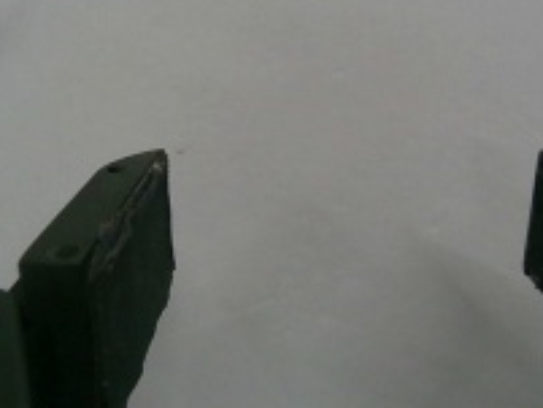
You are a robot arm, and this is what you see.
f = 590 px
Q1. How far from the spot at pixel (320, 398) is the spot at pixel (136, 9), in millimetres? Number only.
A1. 108

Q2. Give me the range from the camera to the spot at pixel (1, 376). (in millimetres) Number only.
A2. 57

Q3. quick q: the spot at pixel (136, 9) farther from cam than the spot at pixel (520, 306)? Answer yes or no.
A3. yes

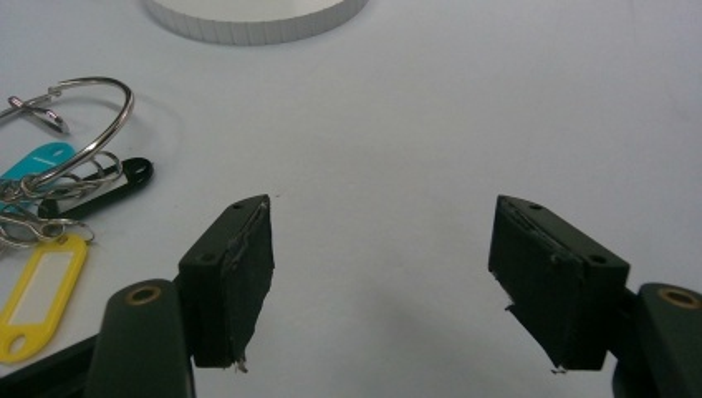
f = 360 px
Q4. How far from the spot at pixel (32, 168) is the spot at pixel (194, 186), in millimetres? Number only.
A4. 76

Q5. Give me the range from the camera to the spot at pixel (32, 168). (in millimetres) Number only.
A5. 166

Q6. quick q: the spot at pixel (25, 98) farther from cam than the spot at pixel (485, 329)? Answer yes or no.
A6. yes

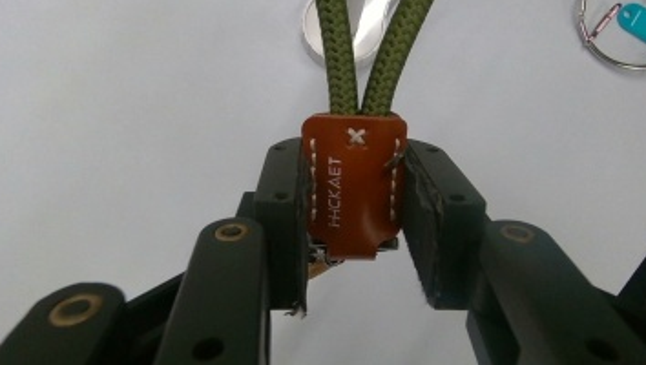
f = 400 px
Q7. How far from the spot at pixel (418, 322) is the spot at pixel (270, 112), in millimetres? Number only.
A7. 174

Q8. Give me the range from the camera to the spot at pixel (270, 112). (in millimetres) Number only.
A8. 274

